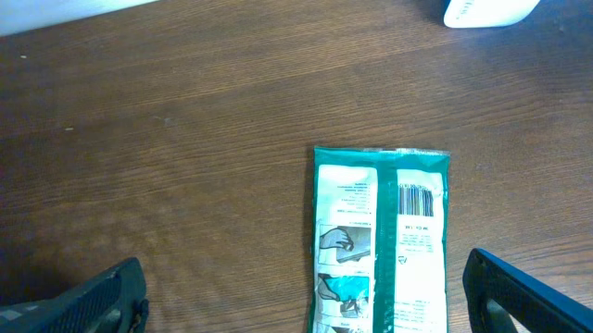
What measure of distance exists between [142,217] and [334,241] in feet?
0.718

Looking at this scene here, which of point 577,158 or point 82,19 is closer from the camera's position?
point 577,158

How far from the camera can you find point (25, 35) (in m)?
0.406

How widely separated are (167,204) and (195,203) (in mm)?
34

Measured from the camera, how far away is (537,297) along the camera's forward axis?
63 millimetres

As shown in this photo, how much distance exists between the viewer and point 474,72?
341 mm

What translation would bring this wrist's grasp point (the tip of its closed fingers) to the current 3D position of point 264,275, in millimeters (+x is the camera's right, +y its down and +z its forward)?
(-34, 81, 224)

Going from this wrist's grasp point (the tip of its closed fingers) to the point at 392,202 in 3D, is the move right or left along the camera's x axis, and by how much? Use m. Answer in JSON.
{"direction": "right", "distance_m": 0.097}

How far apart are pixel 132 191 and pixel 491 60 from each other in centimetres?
44.2

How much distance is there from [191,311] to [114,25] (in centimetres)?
37.6

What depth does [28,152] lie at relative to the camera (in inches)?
14.64

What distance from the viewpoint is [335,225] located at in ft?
0.998

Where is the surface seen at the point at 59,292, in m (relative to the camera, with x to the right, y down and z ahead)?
(-0.266, 0.141, 0.334)

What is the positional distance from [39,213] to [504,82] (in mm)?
562

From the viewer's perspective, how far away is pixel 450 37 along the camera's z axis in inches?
13.84

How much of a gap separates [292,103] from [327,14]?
124 mm

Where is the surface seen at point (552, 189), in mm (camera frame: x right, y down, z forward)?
(266, 23, 309)

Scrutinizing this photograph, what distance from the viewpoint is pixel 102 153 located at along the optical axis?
0.363 meters

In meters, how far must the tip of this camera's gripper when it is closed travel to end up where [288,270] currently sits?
0.235

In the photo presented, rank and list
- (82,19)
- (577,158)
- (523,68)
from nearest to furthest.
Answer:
(577,158) < (523,68) < (82,19)

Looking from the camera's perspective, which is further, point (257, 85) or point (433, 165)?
point (257, 85)

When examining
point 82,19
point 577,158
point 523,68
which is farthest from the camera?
point 82,19

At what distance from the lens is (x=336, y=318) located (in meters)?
0.288

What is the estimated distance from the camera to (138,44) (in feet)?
1.273

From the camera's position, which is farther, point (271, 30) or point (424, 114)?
point (271, 30)

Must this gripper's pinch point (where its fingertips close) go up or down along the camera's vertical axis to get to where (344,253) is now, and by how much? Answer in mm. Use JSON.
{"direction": "down", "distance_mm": 52}

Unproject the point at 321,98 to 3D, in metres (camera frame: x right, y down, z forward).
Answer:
(0.028, -0.081, 0.352)
